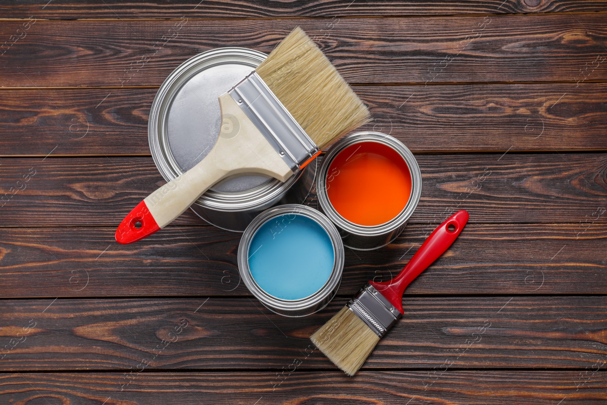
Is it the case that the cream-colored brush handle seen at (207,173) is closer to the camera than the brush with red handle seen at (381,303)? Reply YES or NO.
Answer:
YES
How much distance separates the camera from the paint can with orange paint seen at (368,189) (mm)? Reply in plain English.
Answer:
Looks like 615 mm.
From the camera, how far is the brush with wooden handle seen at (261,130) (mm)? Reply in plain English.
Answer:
Estimated at 543 mm.
